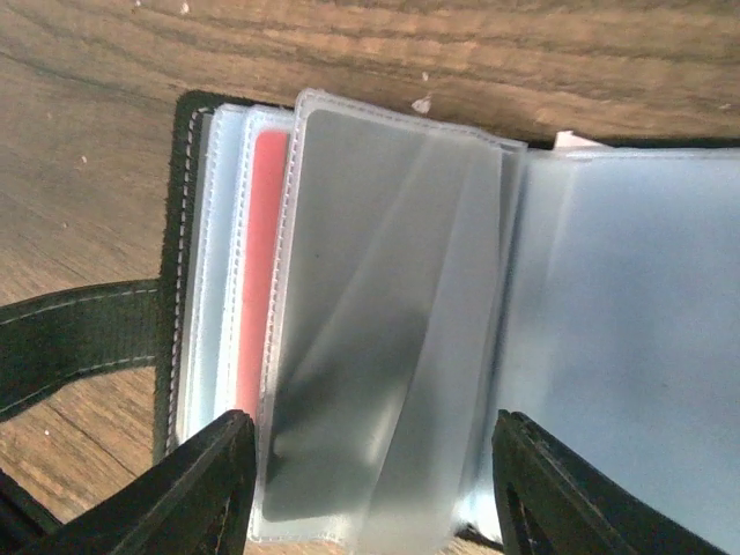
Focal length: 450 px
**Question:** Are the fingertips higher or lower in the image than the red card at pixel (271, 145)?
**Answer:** The fingertips are lower in the image.

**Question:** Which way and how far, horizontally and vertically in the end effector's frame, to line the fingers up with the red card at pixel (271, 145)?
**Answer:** The gripper should go 0.022 m to the left and 0.057 m up.

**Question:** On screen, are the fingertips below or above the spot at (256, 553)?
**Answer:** The fingertips appear above the spot at (256, 553) in the frame.

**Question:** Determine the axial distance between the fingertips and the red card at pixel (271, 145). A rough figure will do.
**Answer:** That'd be 1 inch.

